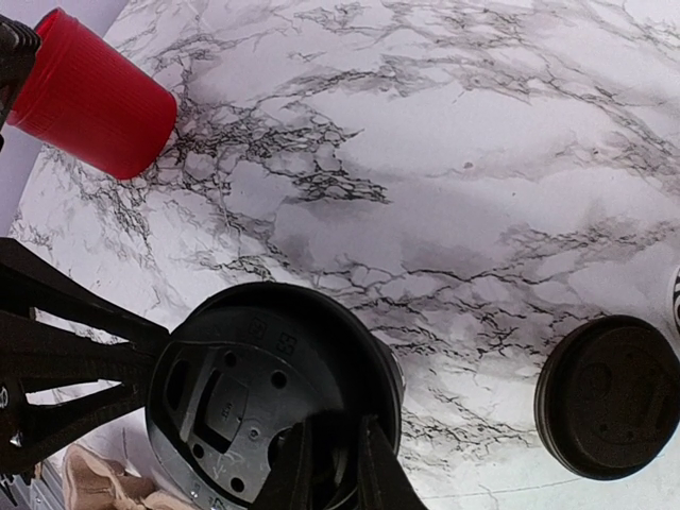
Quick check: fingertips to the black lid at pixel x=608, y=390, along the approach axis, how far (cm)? approximately 3.0 cm
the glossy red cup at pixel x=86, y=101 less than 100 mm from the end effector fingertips no
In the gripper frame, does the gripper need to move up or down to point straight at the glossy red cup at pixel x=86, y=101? up
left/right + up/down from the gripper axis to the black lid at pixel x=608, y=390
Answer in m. 0.135 m right, 0.033 m down
